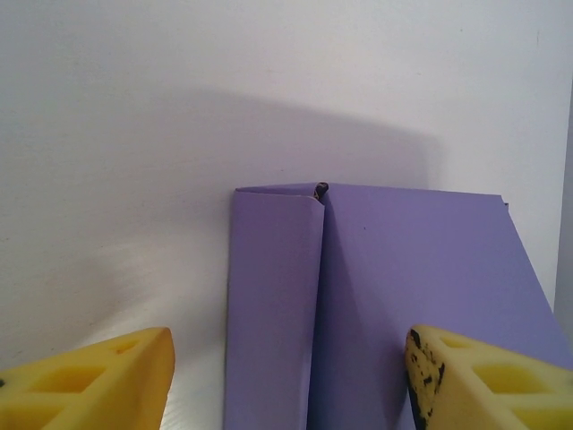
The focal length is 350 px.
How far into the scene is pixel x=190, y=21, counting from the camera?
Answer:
109 mm.
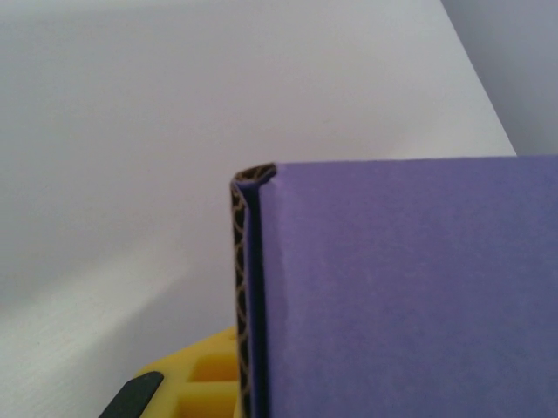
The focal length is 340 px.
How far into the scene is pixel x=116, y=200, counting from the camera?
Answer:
171 mm.
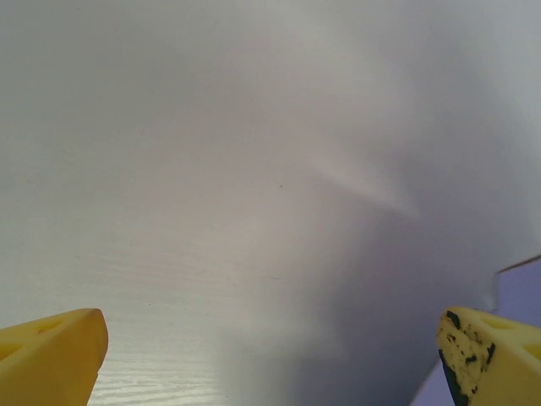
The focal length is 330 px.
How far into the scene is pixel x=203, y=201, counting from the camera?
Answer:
170 mm.
